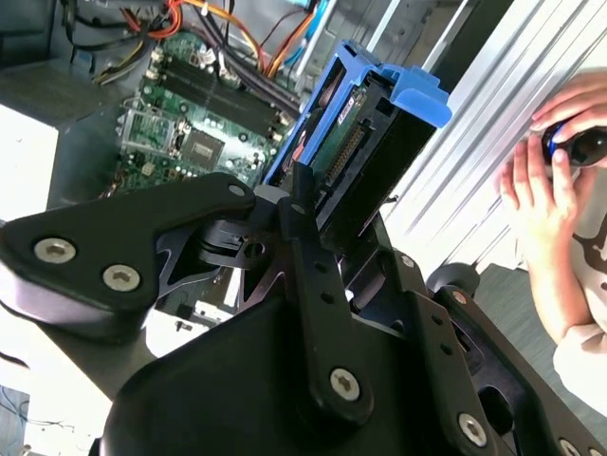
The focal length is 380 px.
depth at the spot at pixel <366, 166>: 5 inches
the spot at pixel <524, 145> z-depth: 18 inches
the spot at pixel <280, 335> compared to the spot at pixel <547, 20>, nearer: the spot at pixel <280, 335>
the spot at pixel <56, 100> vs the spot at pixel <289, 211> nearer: the spot at pixel <289, 211>
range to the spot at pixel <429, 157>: 19 inches
